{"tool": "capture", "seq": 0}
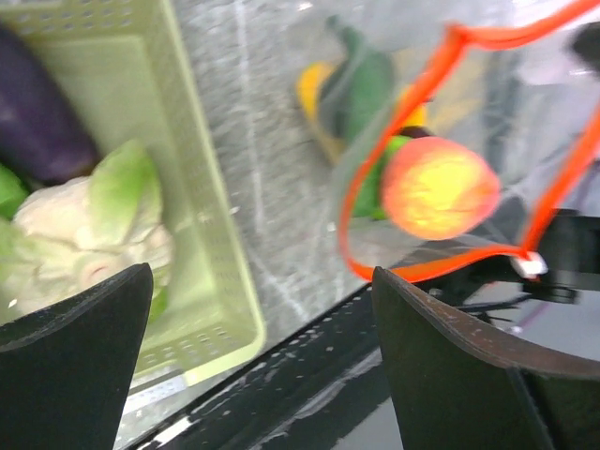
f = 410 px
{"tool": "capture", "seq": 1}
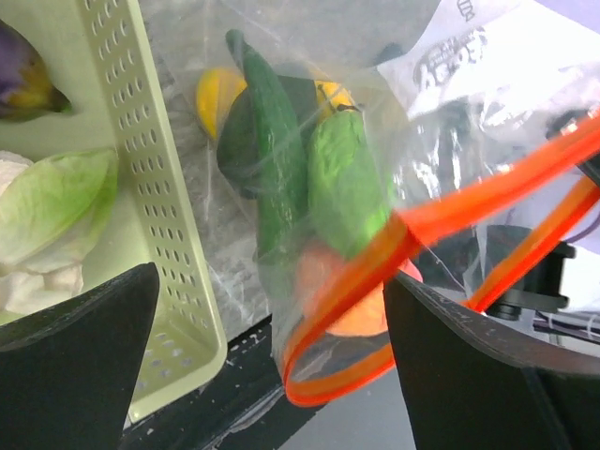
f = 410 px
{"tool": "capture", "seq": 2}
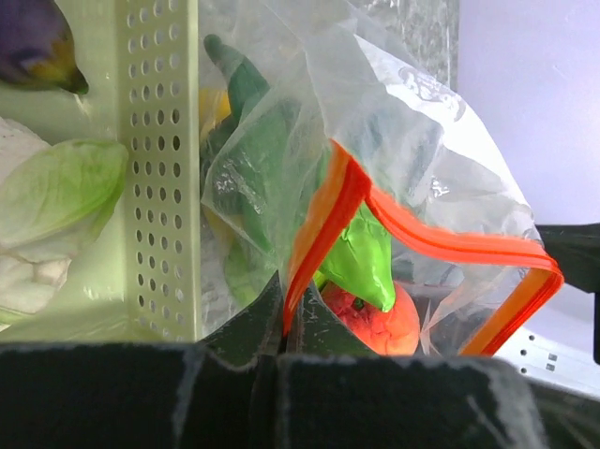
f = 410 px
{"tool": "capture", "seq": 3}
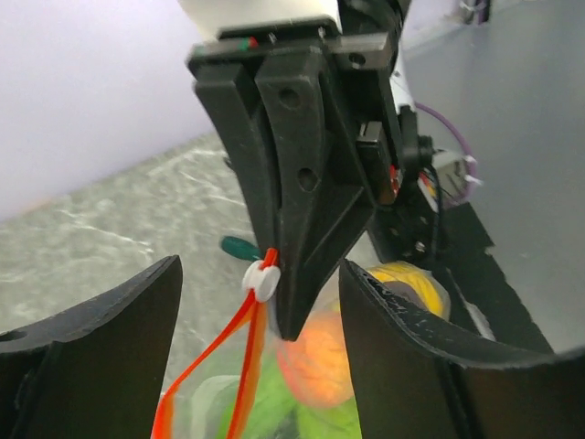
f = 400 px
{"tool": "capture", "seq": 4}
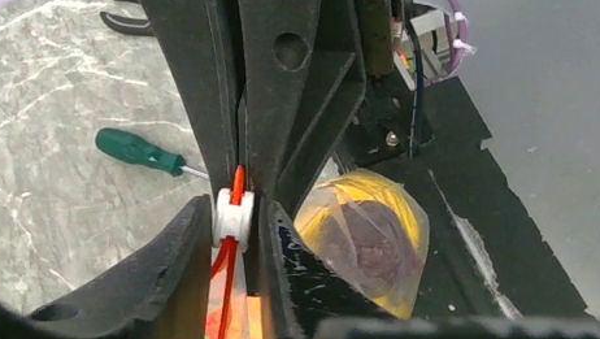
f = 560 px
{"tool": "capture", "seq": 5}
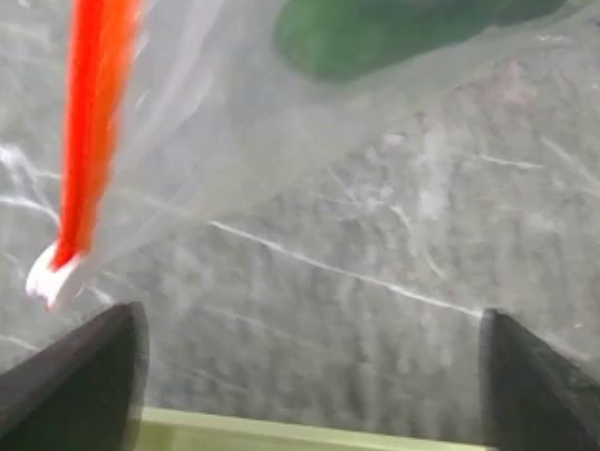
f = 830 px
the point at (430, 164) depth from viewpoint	16.3 inches
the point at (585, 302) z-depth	14.7 inches
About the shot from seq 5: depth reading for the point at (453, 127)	16.4 inches
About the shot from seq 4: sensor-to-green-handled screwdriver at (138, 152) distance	19.5 inches
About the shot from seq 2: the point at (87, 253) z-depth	10.4 inches
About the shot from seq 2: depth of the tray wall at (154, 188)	9.7 inches
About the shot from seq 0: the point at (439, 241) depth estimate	10.3 inches
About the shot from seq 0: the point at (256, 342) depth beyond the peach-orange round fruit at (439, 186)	2.3 inches
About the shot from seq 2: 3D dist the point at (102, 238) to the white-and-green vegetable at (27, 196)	4.2 inches
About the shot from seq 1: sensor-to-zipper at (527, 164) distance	4.4 inches
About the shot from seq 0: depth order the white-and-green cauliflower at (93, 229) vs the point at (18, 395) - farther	the white-and-green cauliflower at (93, 229)
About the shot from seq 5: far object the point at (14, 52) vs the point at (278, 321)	the point at (14, 52)
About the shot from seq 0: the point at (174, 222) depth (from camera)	13.8 inches
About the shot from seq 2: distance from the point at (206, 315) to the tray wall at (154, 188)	5.5 inches
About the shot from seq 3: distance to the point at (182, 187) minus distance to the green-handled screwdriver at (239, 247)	4.4 inches
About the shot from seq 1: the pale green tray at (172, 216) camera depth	9.4 inches
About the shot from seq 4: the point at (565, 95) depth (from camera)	19.0 inches
